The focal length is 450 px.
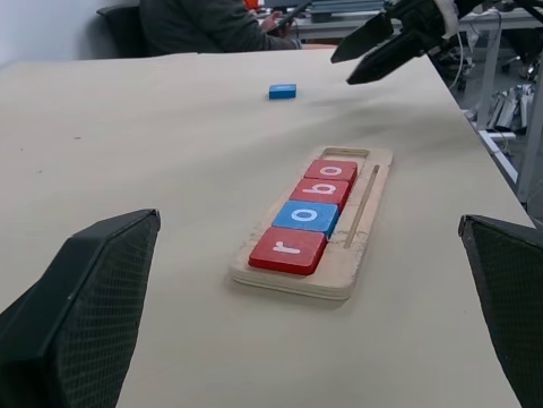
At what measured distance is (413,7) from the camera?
1.201ft

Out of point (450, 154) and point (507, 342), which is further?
point (450, 154)

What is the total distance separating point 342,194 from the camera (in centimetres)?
25.3

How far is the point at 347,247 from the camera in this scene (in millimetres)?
215

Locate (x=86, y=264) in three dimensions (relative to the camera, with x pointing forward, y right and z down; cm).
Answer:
(6.8, -2.8, 0.9)

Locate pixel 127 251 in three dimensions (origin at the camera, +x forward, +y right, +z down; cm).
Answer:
(8.2, -2.7, 0.9)

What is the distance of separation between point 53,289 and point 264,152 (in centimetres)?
29.8

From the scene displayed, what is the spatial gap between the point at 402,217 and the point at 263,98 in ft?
0.93

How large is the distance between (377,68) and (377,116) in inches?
1.85

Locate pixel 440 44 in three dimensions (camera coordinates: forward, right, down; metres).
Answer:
(0.379, 0.148, -0.139)

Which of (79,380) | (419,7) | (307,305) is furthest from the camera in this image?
(419,7)

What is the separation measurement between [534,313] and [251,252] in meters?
0.16

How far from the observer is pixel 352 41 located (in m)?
0.44

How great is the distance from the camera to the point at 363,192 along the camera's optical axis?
266 millimetres

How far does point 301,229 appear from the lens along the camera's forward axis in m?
0.23

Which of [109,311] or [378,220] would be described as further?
[378,220]

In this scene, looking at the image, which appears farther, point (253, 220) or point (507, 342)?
point (253, 220)

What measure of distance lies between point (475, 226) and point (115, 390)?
0.08m

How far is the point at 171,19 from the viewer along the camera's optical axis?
0.97m

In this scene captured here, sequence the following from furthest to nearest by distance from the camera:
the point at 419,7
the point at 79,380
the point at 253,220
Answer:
the point at 419,7, the point at 253,220, the point at 79,380

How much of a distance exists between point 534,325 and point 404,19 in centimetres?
35.9

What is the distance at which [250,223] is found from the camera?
0.26 meters

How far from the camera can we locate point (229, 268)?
0.21 metres
